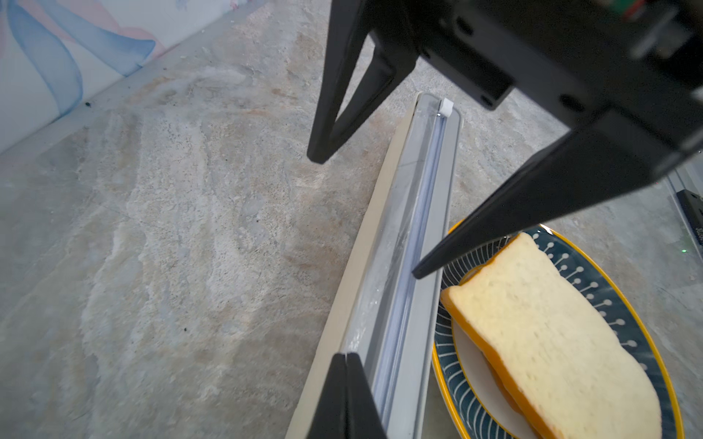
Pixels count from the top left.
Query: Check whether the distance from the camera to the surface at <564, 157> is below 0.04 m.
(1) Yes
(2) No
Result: 2
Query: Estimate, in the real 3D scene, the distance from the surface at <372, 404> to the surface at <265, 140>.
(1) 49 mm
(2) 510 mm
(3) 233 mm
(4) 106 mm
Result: 3
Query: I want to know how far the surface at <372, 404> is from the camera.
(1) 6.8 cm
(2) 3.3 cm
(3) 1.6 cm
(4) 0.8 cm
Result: 1
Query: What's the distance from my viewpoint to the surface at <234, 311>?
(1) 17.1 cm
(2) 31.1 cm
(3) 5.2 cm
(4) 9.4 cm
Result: 1
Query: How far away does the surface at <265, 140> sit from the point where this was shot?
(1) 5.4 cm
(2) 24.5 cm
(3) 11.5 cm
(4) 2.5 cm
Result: 2
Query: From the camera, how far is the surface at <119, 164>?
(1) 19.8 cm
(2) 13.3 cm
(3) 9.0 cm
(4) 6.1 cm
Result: 1
